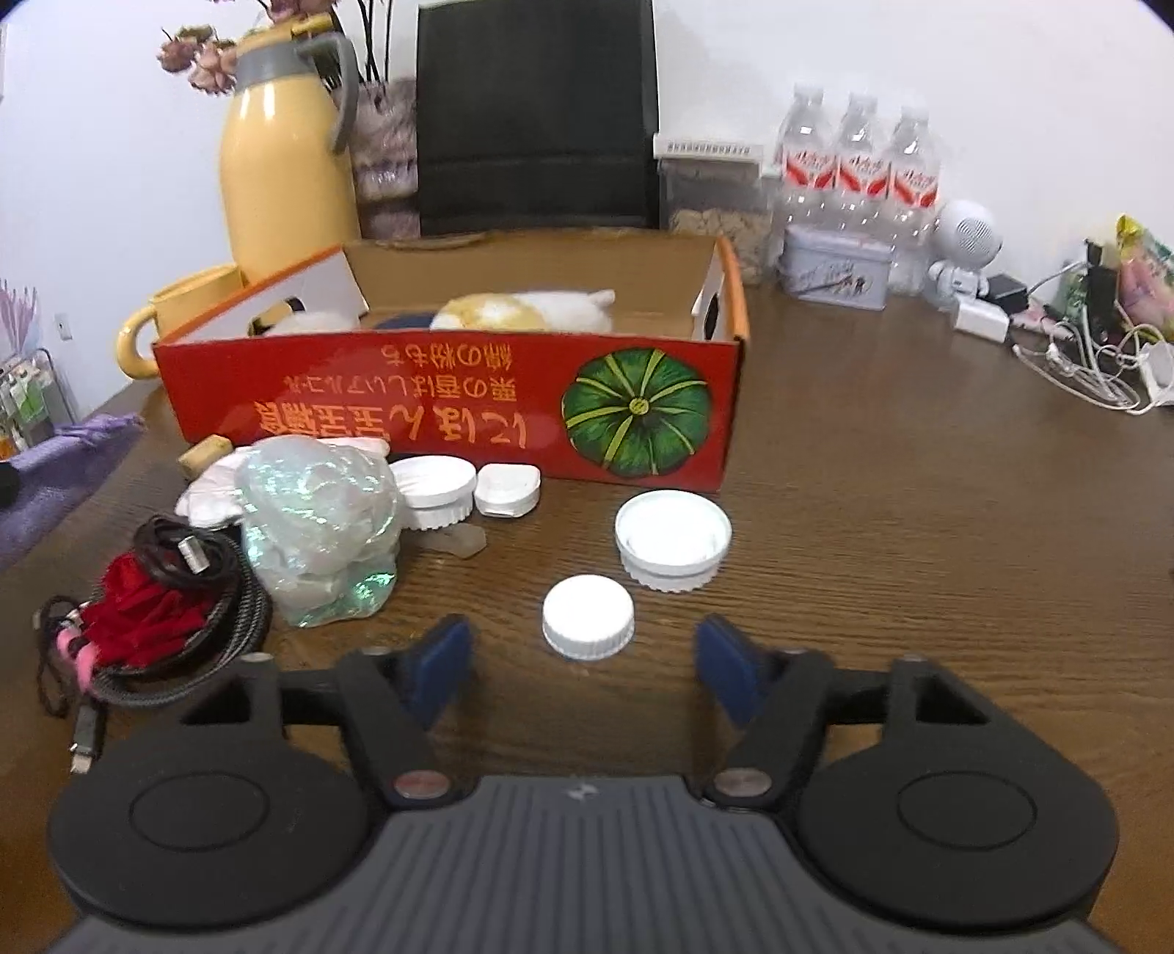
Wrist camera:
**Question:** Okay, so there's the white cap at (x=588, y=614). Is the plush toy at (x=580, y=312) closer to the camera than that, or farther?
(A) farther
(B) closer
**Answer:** A

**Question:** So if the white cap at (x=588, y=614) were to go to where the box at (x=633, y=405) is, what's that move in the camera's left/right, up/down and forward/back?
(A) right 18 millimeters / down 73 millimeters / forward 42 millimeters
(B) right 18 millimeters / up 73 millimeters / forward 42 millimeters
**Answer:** B

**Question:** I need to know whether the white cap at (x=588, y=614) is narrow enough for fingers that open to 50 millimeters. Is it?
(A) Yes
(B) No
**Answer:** A

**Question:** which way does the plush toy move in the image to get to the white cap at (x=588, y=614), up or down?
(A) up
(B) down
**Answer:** B

